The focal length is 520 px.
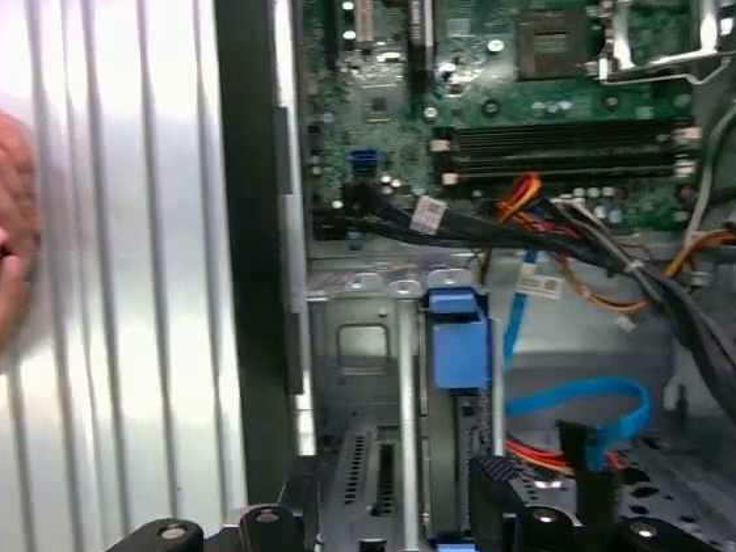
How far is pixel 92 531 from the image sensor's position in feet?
1.30

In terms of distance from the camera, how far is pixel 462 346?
0.21 m

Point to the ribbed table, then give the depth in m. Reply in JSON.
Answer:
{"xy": [131, 152], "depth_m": 0.367}

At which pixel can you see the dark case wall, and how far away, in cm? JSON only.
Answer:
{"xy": [251, 219], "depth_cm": 19.0}

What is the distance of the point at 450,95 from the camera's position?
33.4 centimetres

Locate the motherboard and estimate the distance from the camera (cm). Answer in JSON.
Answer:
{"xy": [472, 62], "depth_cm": 33.2}

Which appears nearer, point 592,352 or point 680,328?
point 680,328

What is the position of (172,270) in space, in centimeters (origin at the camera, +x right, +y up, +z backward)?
(-14.1, 0.4, -37.3)

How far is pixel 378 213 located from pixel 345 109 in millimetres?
92

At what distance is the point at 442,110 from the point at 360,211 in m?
0.10

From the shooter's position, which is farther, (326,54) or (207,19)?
(207,19)

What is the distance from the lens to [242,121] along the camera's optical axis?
0.19 metres

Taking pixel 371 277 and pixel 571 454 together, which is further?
pixel 371 277

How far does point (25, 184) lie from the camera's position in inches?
14.14

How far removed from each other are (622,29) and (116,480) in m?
0.47

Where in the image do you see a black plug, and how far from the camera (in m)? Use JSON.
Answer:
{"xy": [580, 446], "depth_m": 0.172}

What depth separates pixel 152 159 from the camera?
367 millimetres

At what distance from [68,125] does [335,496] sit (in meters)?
0.31

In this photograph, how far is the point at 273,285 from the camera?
7.57 inches

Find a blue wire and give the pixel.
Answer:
[601,386]

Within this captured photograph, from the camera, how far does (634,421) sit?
0.19 meters

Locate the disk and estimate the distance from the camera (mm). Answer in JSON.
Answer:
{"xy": [459, 338], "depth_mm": 207}

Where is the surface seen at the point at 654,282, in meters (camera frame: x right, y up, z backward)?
(0.151, -0.003, -0.275)
